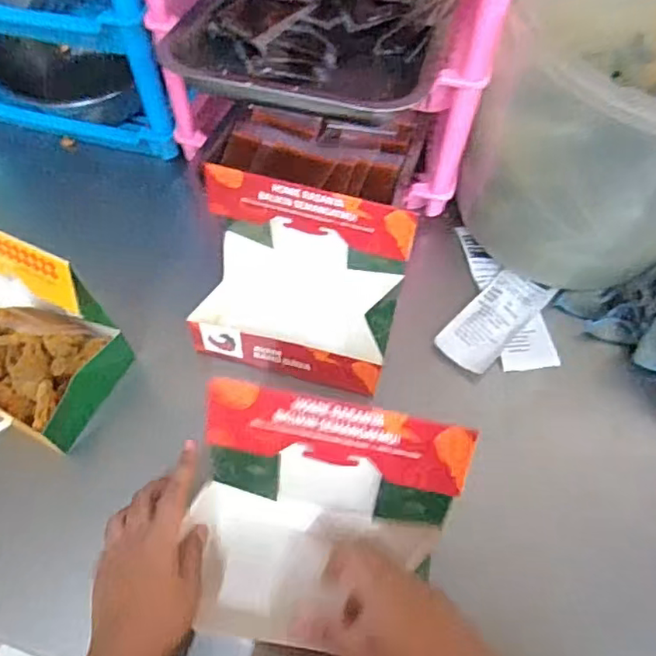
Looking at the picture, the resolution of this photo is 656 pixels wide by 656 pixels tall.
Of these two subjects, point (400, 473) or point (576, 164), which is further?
point (576, 164)

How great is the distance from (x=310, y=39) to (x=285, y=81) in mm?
49

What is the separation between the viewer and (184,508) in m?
0.447

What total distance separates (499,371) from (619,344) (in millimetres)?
115

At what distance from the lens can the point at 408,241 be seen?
0.464m

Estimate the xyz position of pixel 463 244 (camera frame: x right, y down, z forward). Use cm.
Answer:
(14.0, -8.7, 61.7)

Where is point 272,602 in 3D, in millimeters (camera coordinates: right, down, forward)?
(-43, 213, 464)

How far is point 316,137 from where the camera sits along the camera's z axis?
60.8 centimetres

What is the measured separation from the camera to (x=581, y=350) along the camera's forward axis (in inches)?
22.25

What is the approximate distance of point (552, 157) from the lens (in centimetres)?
49.3

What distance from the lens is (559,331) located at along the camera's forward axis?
1.891 feet

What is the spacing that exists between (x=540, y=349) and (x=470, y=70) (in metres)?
0.262

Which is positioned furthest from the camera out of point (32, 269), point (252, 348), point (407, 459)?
point (252, 348)

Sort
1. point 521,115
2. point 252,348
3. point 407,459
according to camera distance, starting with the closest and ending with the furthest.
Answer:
point 407,459, point 521,115, point 252,348

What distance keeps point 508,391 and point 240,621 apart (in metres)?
0.303

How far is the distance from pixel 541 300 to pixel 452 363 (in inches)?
4.62

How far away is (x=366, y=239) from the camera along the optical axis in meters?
0.474

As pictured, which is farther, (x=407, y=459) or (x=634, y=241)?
(x=634, y=241)

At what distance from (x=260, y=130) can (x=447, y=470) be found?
39.2 cm

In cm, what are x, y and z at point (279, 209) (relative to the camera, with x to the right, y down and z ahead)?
(-4.0, -9.7, 47.7)

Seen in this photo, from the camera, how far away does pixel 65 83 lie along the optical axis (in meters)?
0.743

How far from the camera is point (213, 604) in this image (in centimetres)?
46.5

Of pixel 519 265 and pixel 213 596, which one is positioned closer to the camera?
pixel 213 596
